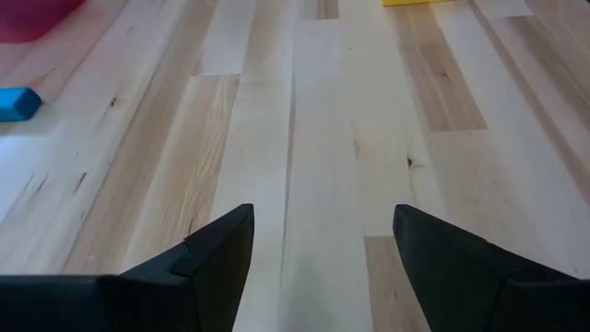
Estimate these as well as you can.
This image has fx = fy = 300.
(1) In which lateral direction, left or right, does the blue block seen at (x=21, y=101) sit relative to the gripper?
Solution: left
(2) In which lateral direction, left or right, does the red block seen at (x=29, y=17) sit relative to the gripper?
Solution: left
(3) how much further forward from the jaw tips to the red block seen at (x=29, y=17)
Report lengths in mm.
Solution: 238 mm
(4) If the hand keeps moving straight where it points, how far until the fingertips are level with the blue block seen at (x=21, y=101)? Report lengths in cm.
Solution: 13.6 cm
